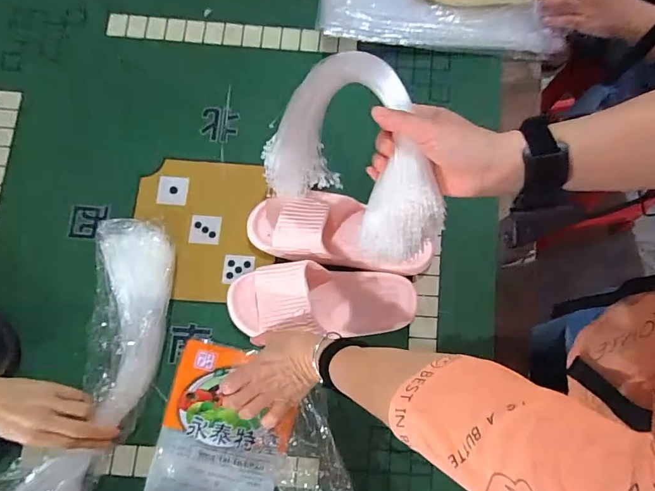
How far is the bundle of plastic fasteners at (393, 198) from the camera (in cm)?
46.1
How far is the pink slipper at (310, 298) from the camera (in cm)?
55.2
